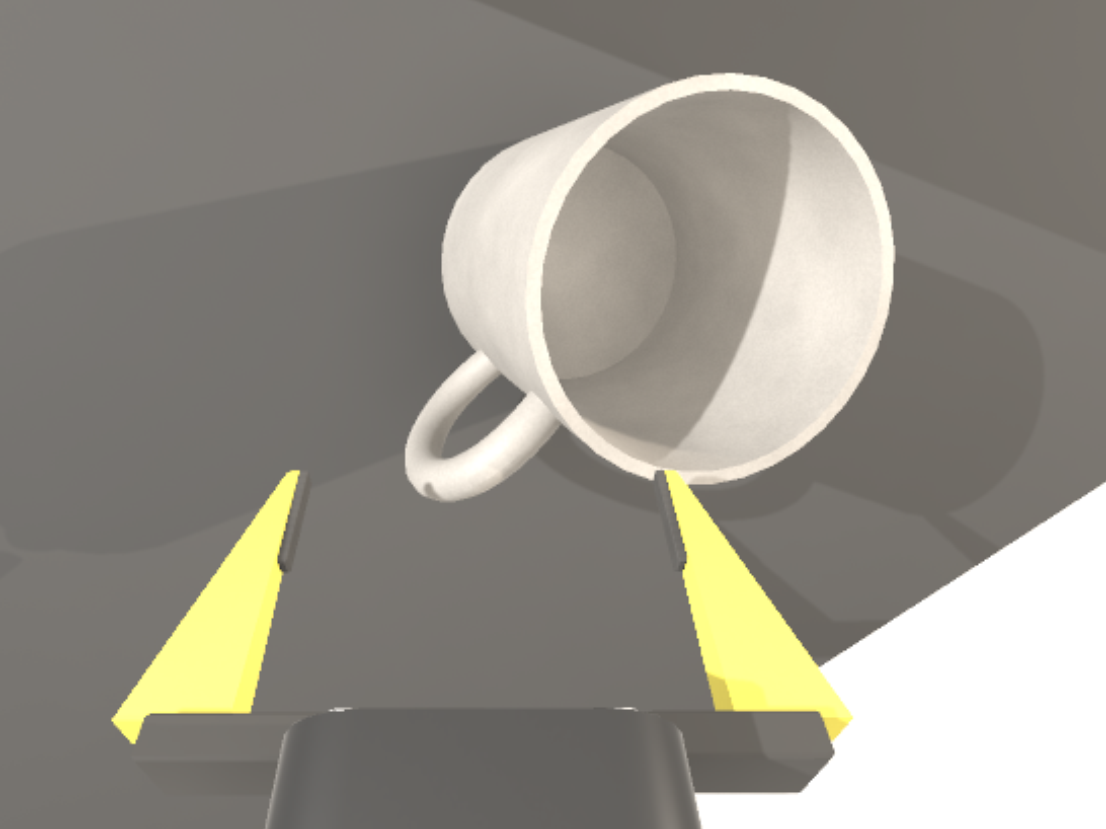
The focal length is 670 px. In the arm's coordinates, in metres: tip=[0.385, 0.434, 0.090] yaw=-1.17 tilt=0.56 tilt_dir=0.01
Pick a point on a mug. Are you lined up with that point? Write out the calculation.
Mug: at (665, 286)
Where the gripper would land: (417, 375)
Gap right in the image ≈ 0.085 m
Gap up in the image ≈ 0.027 m
Image right, in the arm's axes = (cos(yaw), sin(yaw)) = (cos(-1.17), sin(-1.17)) = (0.390, -0.921)
Image up, in the arm's axes = (-sin(yaw), cos(yaw)) = (0.921, 0.390)
Move = gap right * image right + gap up * image up = 0.085 * (0.390, -0.921) + 0.027 * (0.921, 0.390) = (0.058, -0.068) m
Target = tip + move = (0.385, 0.434) + (0.058, -0.068) = (0.443, 0.366) m
Distance to move = sqrt(0.058^2 + (-0.068)^2) = 0.089 m
Lined up (within 0.02 m)? 0.089 >= 0.02, so no
